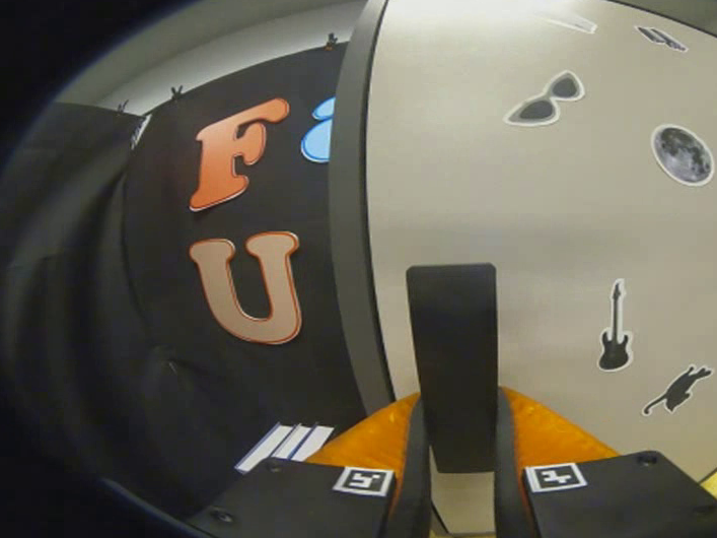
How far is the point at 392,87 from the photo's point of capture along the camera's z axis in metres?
0.161

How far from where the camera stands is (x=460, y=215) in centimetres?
15.8

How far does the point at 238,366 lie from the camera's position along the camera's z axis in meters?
0.785

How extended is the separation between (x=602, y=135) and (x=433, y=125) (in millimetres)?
92

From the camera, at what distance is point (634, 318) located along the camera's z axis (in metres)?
0.136

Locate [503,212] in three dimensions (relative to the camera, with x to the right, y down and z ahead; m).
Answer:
(0.070, -0.033, 0.151)

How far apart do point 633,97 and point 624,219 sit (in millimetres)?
88

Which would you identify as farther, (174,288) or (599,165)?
(174,288)

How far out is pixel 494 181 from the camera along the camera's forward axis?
0.494 ft

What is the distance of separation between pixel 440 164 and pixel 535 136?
0.175 feet

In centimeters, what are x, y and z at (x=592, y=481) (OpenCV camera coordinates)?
(5.2, 6.2, 5.0)

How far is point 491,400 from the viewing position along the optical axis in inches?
4.60

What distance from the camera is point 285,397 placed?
757 millimetres

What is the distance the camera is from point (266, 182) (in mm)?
721

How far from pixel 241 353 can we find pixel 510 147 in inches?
31.30

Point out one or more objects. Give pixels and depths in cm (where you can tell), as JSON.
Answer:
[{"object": "cabinet door", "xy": [595, 240], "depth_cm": 13.8}, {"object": "dark upright handle", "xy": [453, 361]}]

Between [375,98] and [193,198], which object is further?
[193,198]
